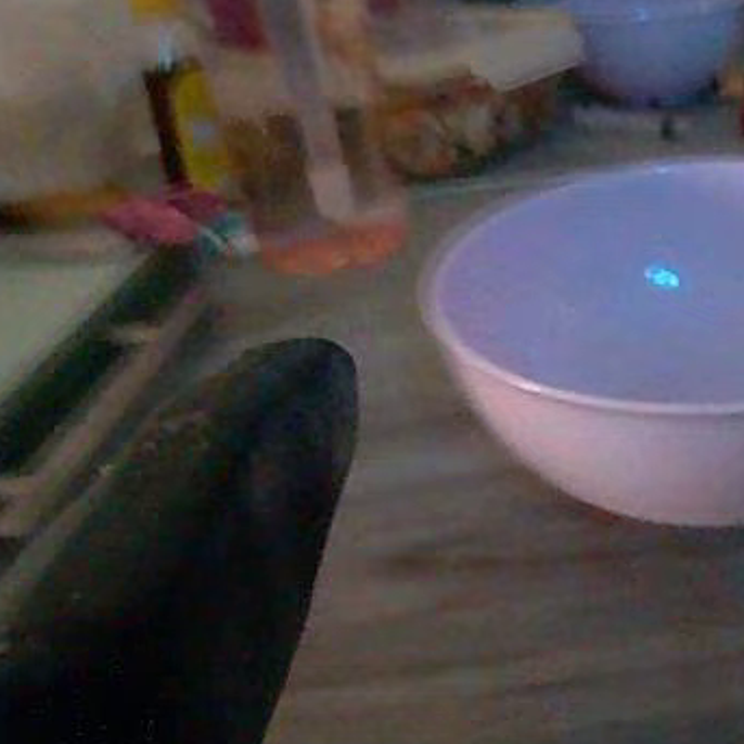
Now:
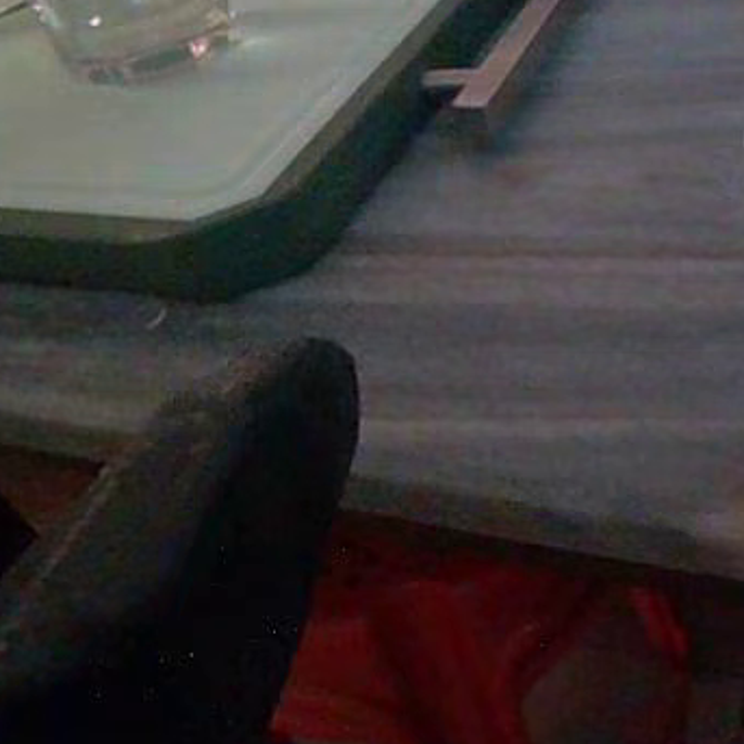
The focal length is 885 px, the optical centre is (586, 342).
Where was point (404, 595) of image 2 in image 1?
out of view
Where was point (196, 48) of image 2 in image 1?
out of view
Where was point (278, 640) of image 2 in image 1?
on the gripper
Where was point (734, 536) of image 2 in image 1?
out of view
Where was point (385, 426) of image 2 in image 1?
out of view
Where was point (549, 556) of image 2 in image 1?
out of view
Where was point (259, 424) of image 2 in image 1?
on the gripper
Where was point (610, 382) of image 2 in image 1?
out of view
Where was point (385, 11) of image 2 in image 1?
out of view
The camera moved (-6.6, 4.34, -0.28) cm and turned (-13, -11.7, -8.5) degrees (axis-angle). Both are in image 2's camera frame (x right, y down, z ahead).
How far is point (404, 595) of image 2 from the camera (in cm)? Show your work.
Same point in image 1: out of view, so can't triangulate
Depth by eye ≈ 42.9 cm
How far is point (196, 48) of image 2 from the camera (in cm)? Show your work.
Same point in image 1: out of view, so can't triangulate
Depth by eye ≈ 28.6 cm
